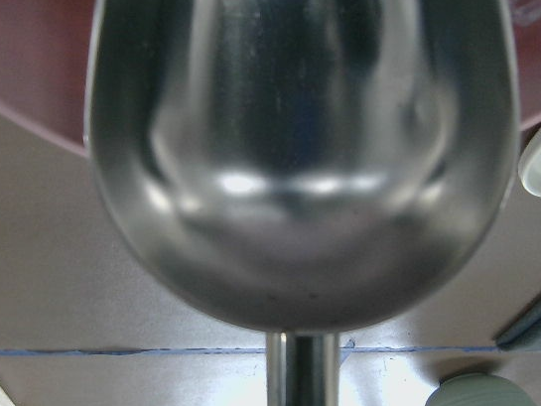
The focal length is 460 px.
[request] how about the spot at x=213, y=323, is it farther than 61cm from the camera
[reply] No.
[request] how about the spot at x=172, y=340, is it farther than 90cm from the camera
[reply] No.
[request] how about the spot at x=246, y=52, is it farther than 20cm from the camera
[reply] No.
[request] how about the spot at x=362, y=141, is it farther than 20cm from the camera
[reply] No.
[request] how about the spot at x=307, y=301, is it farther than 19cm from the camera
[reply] No.
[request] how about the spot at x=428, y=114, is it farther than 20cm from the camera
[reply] No.
